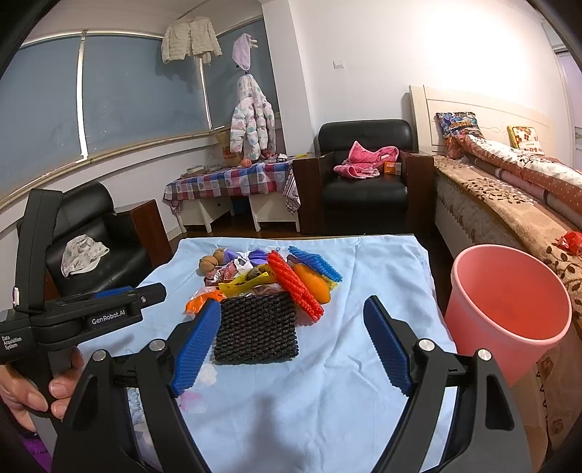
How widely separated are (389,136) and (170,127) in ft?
6.721

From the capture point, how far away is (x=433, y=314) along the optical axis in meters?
0.222

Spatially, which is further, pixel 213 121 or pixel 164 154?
pixel 213 121

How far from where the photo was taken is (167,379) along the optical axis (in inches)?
2.19

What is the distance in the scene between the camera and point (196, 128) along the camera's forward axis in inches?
84.58

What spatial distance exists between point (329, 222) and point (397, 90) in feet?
4.525

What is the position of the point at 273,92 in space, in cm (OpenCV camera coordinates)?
(-18.5, -144.6, 185.4)

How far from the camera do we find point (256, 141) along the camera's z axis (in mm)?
1709

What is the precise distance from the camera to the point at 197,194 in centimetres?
182.7

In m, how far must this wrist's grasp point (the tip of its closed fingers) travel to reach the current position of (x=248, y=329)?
0.139

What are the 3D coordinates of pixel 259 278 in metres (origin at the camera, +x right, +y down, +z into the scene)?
(-0.046, 0.053, 0.310)

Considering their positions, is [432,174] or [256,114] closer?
[432,174]

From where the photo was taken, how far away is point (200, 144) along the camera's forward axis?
7.350 ft

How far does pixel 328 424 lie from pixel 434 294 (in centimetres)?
22.1

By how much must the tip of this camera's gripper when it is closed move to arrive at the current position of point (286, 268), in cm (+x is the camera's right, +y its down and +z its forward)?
(-0.8, -0.3, 13.6)

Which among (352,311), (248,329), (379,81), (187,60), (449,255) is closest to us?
(248,329)

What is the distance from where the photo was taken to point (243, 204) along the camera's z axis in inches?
89.59

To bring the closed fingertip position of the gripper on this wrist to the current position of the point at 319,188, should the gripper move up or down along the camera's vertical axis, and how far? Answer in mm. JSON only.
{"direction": "up", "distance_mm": 370}

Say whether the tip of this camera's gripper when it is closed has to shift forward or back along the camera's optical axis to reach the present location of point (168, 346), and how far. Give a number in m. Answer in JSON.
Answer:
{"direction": "back", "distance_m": 0.060}

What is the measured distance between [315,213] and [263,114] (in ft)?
3.282

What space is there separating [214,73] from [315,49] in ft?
3.986

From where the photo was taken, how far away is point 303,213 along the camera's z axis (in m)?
1.557

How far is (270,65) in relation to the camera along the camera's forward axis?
1724 millimetres

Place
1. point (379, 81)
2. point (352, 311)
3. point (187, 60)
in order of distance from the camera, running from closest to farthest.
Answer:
point (352, 311) → point (379, 81) → point (187, 60)

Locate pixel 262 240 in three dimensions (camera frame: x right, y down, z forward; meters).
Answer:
(-0.064, 0.000, 0.474)

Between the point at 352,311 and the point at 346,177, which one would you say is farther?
the point at 346,177

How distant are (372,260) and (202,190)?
1756 mm
